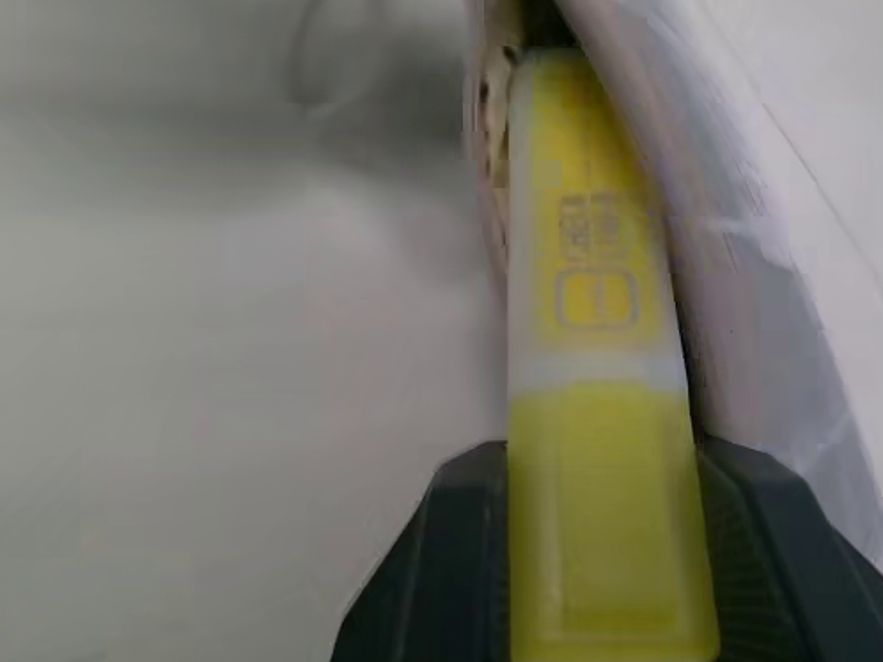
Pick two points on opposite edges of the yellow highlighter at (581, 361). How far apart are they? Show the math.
True span ≈ 2.3 cm
Opposite edges: (509, 363), (681, 359)
Span in the image = √((681 − 509)² + (363 − 359)²) = 172 px
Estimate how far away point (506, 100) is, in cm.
12.5
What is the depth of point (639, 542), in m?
0.082
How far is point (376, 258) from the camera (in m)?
0.152
